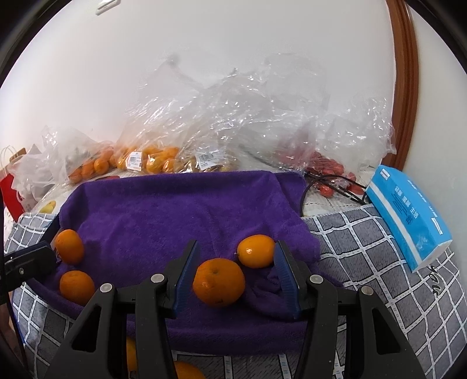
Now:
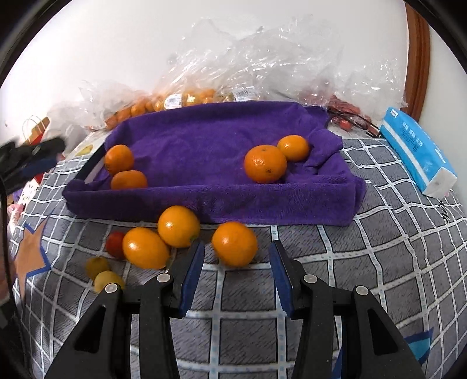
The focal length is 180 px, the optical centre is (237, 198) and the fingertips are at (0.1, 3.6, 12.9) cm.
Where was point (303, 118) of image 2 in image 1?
[275, 197]
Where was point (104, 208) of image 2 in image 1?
[57, 306]
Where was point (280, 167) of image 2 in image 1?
[235, 292]
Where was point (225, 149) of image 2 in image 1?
[177, 244]
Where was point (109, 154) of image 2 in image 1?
[58, 241]
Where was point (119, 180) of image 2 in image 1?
[65, 285]
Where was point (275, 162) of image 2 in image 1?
[229, 288]
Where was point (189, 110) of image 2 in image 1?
[145, 180]
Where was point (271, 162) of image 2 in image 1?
[224, 288]
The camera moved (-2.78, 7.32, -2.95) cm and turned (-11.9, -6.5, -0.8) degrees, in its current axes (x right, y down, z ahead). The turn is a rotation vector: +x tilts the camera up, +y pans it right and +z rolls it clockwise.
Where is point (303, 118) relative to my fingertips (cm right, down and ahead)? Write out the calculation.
In image 1: (275, 197)
Lens distortion: too large to triangulate
Estimated depth ≈ 22.5 cm
Right of the camera ≈ 9.5 cm
Down from the camera ≈ -11.4 cm
From the fingertips = (right, down, depth) − fingertips = (9.5, -11.4, 22.5) − (0.1, 3.6, 12.9) = (9.4, -15.0, 9.6) cm
Between the fingers? no
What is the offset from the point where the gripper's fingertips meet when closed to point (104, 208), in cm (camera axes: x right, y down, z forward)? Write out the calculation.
In image 1: (57, 306)
Lens distortion: too large to triangulate
Estimated depth ≈ 15.0 cm
Right of the camera ≈ -13.8 cm
Down from the camera ≈ 1.0 cm
From the fingertips = (right, down, depth) − fingertips = (-13.8, 1.0, 15.0) − (0.1, 3.6, 12.9) = (-13.9, -2.6, 2.1) cm
Between the fingers? no
